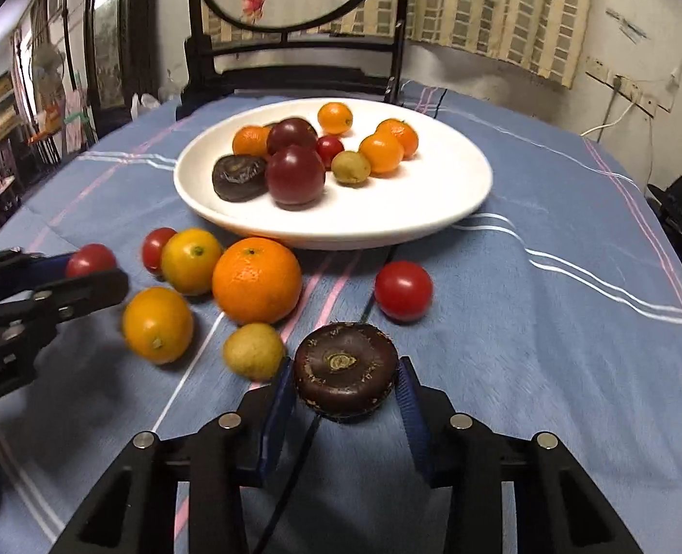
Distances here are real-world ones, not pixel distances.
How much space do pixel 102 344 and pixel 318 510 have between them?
0.152 m

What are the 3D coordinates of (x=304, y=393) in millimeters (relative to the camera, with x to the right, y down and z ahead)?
(-14, 44, 106)

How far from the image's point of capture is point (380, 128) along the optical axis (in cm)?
25.0

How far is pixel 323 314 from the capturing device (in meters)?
0.156

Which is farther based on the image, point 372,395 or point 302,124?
point 302,124

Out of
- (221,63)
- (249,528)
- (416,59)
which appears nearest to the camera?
(249,528)

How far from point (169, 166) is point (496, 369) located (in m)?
0.345

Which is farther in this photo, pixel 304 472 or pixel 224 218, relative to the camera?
pixel 224 218

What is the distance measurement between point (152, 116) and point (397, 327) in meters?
0.557

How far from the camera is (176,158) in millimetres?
285

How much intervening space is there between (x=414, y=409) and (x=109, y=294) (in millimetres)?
140

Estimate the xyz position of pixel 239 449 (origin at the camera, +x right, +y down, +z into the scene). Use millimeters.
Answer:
(-28, 46, 67)

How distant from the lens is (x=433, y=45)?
2.492ft

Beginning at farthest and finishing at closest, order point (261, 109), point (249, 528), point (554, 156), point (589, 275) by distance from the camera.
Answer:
1. point (554, 156)
2. point (261, 109)
3. point (589, 275)
4. point (249, 528)

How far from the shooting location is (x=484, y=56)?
719 millimetres

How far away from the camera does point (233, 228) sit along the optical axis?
149mm

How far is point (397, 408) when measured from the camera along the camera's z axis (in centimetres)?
12.2

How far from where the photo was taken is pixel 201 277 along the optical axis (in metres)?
0.142

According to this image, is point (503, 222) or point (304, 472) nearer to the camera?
point (304, 472)

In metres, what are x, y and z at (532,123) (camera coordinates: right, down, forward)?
(0.372, -0.307, 0.439)

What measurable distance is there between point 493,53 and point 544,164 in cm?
69.4

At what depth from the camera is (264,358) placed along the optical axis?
0.119m

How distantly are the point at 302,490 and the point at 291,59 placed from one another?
1298mm
